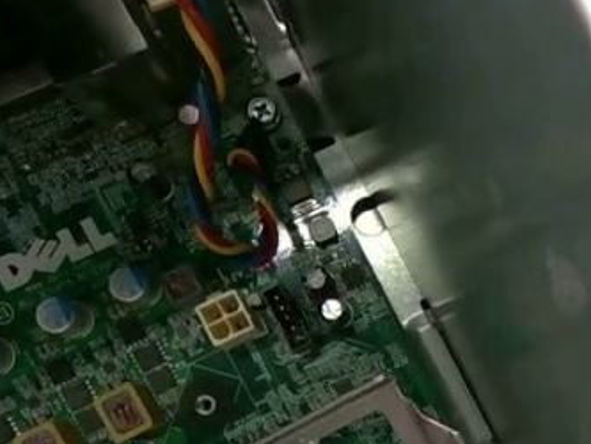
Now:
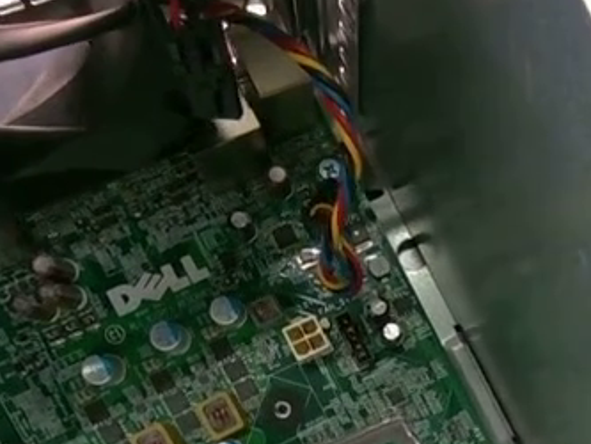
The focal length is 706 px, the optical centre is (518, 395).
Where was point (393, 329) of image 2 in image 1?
[333, 307]
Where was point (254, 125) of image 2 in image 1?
[140, 45]
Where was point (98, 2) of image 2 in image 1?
out of view
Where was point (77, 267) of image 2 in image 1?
out of view
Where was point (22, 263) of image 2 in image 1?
out of view
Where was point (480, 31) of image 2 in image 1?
out of view
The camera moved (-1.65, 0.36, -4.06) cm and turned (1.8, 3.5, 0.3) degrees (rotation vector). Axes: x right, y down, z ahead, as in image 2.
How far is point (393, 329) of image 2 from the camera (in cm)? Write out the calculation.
Match in image 1: (333, 307)
Lens distortion: small
Corrected for the turn = (333, 307) rotated by (-1.8, -3.5, -0.3) degrees = (286, 329)
Disparity in x = 286 - 393 = -107 px
Pixels from centre = 286 - 518 = -232 px
Depth = (focal length × move right - pixels from centre × move ahead) / disparity = (706 × (-1.65) - (-232) × (-4.06)) / (-107) = (-1164.9 - 941.92) / (-107) = -2106.82 / (-107) = 19.7 cm
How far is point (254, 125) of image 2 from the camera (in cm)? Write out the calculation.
Match in image 1: (140, 45)
Lens distortion: small
Corrected for the turn = (140, 45) rotated by (-1.8, -3.5, -0.3) degrees = (87, 63)
Disparity in x = 87 - 254 = -167 px
Pixels from centre = 87 - 518 = -431 px
Depth = (focal length × move right - pixels from centre × move ahead) / disparity = (706 × (-1.65) - (-431) × (-4.06)) / (-167) = (-1164.9 - 1749.86) / (-167) = -2914.76 / (-167) = 17.5 cm
